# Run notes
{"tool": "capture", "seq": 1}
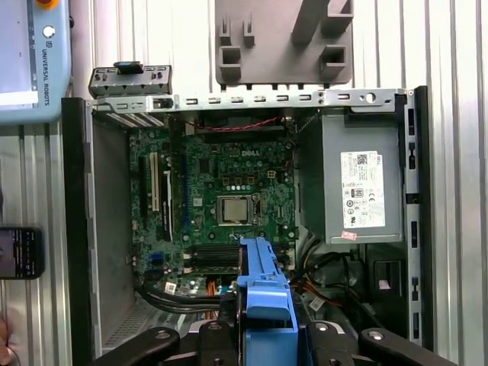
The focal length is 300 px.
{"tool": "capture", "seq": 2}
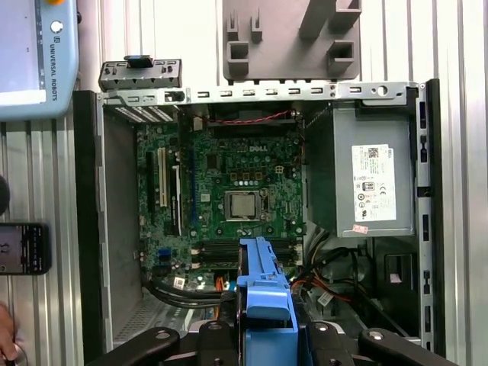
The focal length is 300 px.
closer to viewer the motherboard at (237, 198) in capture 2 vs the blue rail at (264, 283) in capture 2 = blue rail
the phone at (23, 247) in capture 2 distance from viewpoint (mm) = 453
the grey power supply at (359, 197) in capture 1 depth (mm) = 306
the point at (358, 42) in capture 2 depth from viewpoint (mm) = 455
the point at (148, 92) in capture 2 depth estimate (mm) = 291
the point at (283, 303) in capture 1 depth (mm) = 116
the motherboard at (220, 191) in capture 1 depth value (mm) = 445
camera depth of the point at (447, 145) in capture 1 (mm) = 465
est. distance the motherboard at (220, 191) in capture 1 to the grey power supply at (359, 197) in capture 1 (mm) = 206
